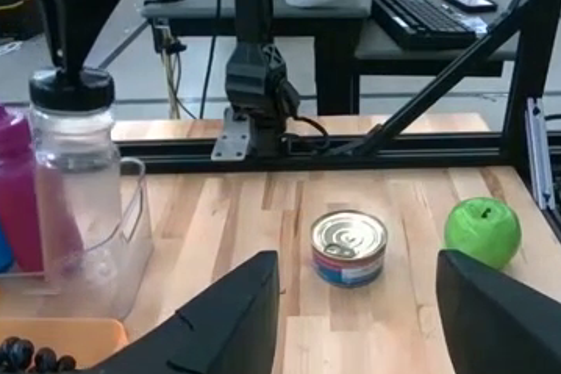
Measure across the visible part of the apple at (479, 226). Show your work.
Actual size ≈ 7.6 cm
Opposite edges: (451, 214), (519, 245)
Size in pixels = √((519 − 451)² + (245 − 214)²) = 75 px
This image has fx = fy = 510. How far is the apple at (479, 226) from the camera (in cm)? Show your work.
Depth = focal length × actual size ÷ size in pixels = 510 × 7.6 ÷ 75 = 51.7 cm
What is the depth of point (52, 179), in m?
0.475
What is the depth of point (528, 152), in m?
0.715
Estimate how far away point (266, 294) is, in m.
0.087
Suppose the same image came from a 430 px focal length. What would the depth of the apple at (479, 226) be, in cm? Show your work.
Depth = focal length × actual size ÷ size in pixels = 430 × 7.6 ÷ 75 = 43.6 cm
